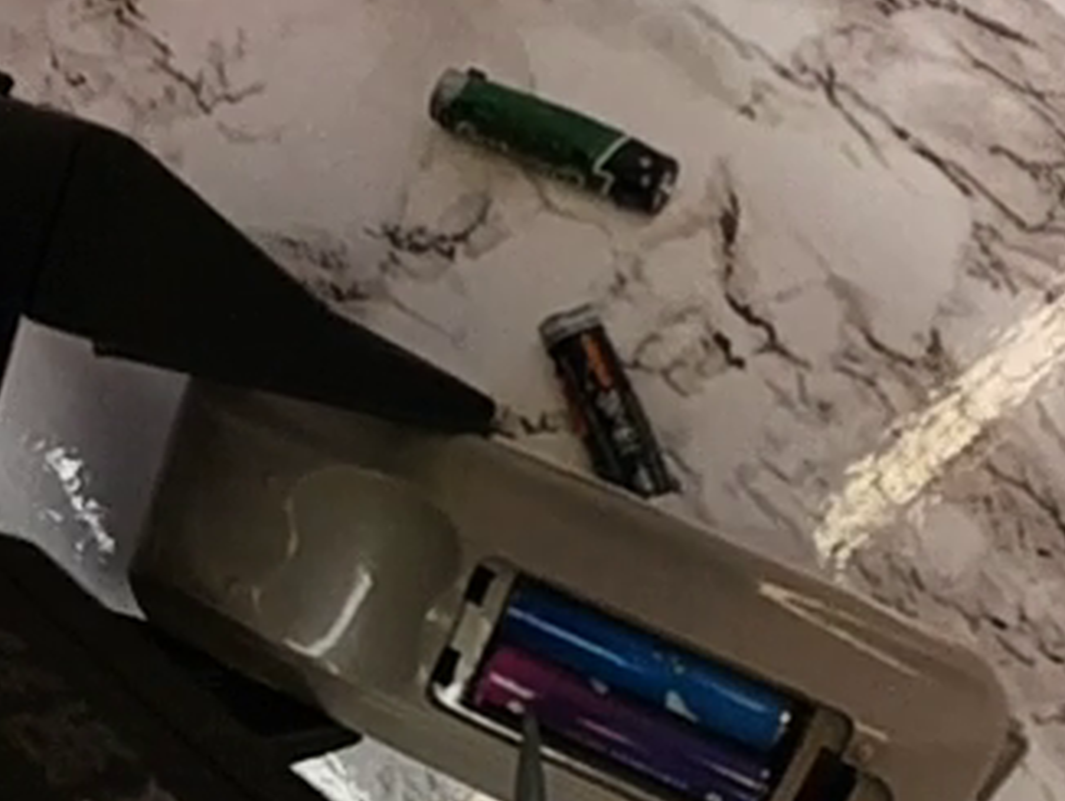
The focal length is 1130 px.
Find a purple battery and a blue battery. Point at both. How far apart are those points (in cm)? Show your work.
Purple battery: pixel (622, 733), depth ≈ 15.4 cm
Blue battery: pixel (550, 622), depth ≈ 15.5 cm
Gap in the image plane ≈ 1.8 cm
Depth gap = 15.5 − 15.4 = 0.1 cm
Distance = √(gap in the image plane² + depth gap²) = √(1.8² + 0.1²) = 1.8 cm
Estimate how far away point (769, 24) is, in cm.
17.4
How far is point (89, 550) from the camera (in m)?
0.20
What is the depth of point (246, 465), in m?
0.16
